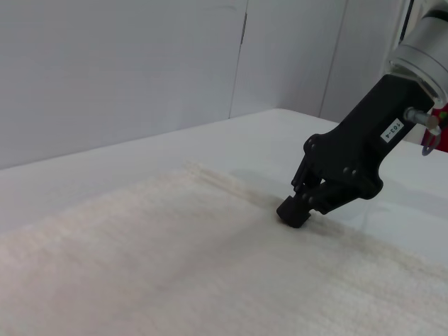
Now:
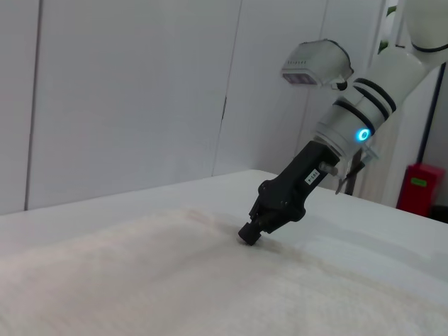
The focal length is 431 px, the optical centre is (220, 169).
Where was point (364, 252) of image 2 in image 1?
[443, 227]
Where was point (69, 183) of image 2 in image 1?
[36, 140]
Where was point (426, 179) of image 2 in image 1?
out of view
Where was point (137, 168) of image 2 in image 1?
[132, 114]
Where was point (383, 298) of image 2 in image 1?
out of view
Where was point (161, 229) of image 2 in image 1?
[166, 203]
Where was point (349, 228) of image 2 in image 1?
[413, 188]
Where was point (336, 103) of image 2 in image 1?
[430, 15]
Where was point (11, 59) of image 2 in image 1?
out of view
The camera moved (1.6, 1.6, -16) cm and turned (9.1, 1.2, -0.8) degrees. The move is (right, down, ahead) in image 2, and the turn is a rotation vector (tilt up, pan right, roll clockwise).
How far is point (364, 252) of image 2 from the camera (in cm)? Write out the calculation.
In image 1: (443, 227)
Lens distortion: small
With the camera's turn undone = (443, 227) rotated by (-9.1, -1.2, 0.8) degrees = (438, 301)
Disparity in x = 438 - 364 = 74 px
Pixels from centre = 438 - 220 = 218 px
Depth = (focal length · move right - pixels from centre · move ahead) / disparity = (431 · 1.6 - 218 · (-16)) / 74 = (689.6 - (-3488)) / 74 = 4177.6 / 74 = 56.5 cm
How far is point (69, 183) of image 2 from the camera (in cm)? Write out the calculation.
In image 1: (36, 140)
Lens distortion: small
With the camera's turn undone = (36, 140) rotated by (-9.1, -1.2, 0.8) degrees = (25, 206)
Disparity in x = 25 - 69 = -44 px
Pixels from centre = 25 - 220 = -195 px
Depth = (focal length · move right - pixels from centre · move ahead) / disparity = (431 · 1.6 - (-195) · (-16)) / (-44) = (689.6 - 3120) / (-44) = -2430.4 / (-44) = 55.2 cm
